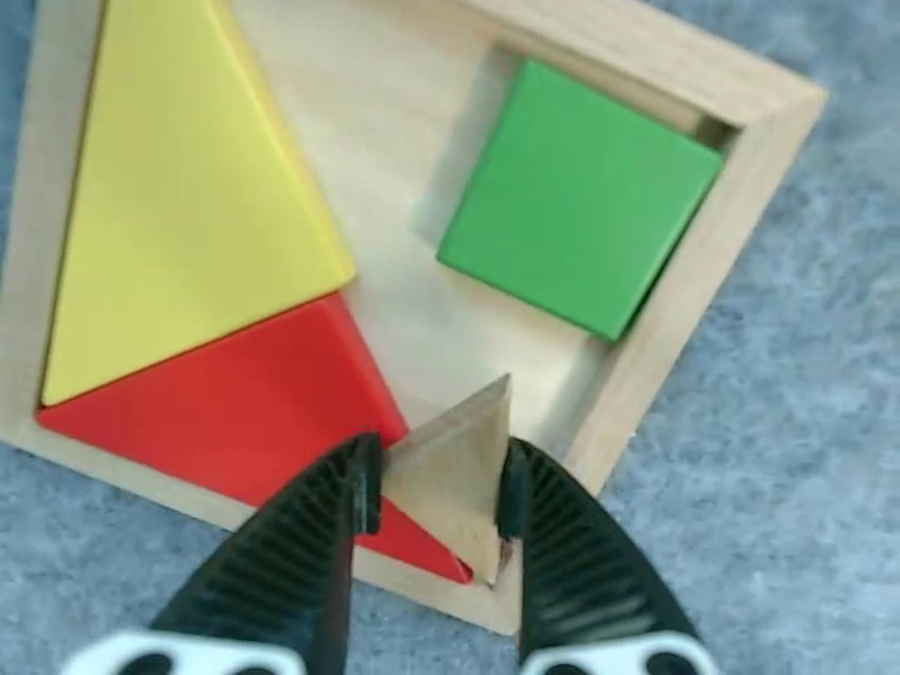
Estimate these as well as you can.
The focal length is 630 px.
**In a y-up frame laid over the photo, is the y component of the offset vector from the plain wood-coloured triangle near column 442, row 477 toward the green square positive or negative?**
Positive.

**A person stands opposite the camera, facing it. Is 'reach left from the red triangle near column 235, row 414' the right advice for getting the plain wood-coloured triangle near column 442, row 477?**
Yes.

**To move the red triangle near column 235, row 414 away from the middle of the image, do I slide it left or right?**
Left.

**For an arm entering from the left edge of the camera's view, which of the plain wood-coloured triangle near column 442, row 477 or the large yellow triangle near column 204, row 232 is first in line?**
The large yellow triangle.

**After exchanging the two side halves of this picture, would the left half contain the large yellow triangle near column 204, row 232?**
No.

